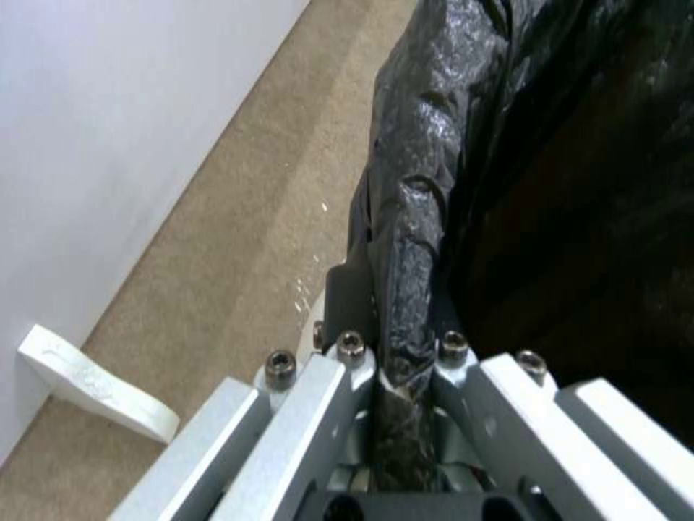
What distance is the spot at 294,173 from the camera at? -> 648 mm.
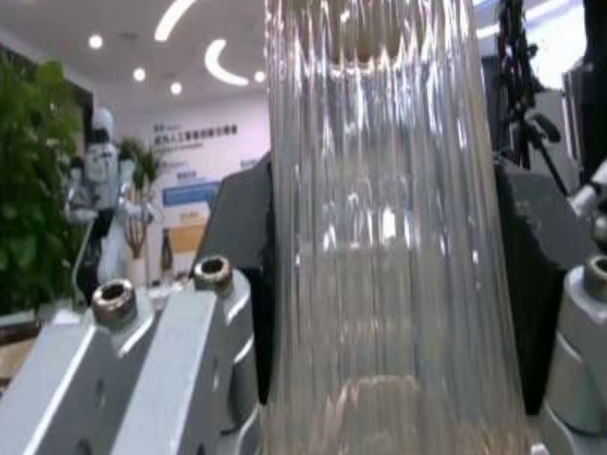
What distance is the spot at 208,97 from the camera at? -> 5957 mm.
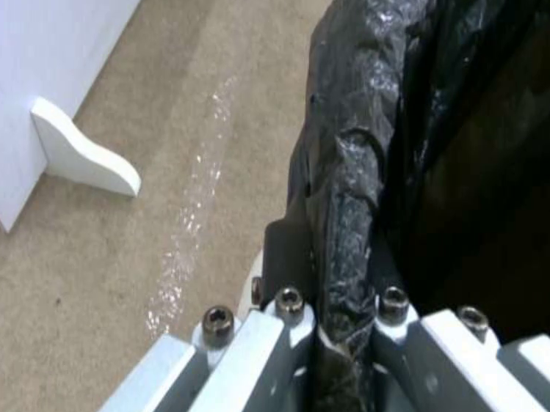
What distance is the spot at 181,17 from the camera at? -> 814 mm.
